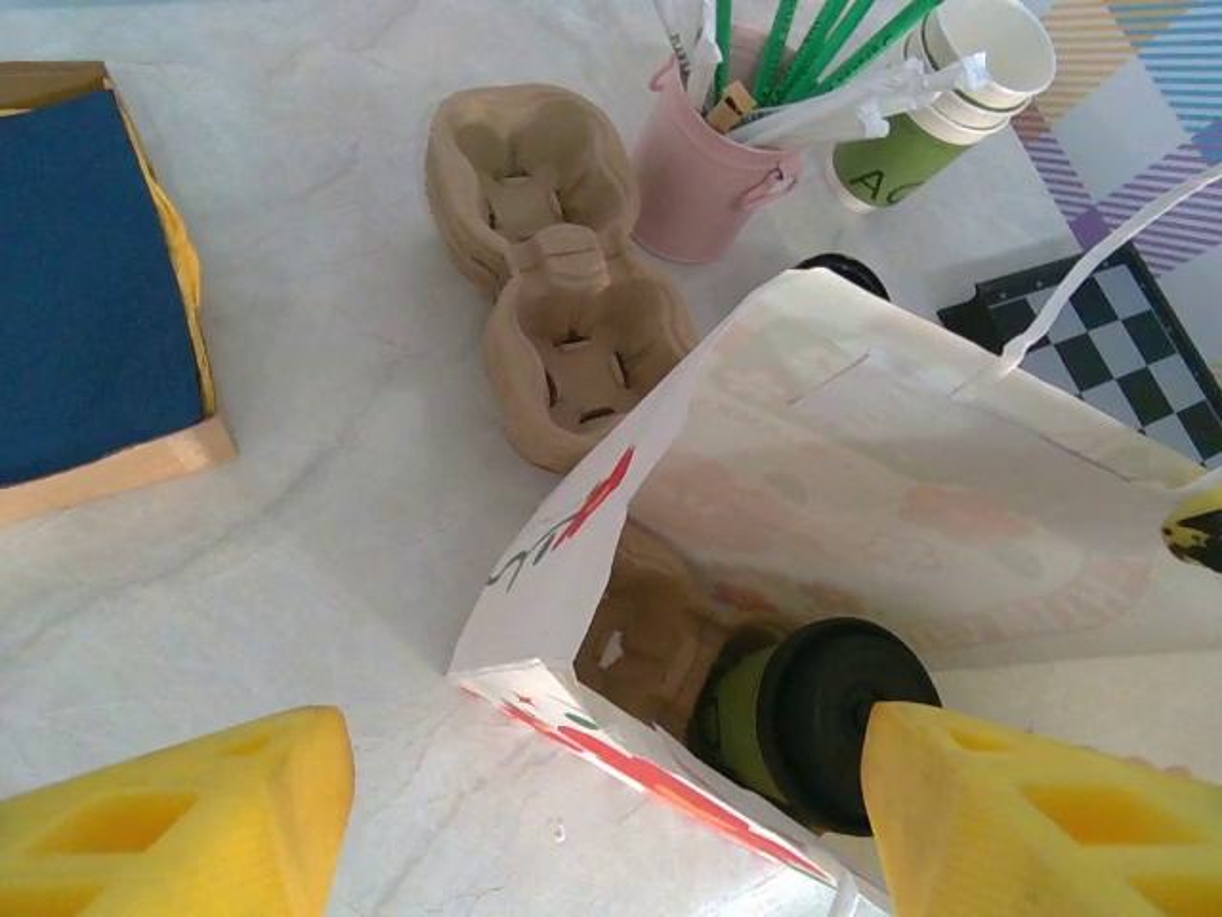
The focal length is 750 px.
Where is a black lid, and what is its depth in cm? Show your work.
Pixel: (833, 667)
Opposite edges: (790, 798), (883, 629)
Apparent size = √((883 − 790)² + (798 − 629)²) = 193 px
Real size ≈ 8.2 cm
Distance = focal length × real size ÷ apparent size = 750 × 8.2 ÷ 193 = 31.9 cm
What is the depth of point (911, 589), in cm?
33.4
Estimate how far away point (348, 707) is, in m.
0.369
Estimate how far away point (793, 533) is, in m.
0.335
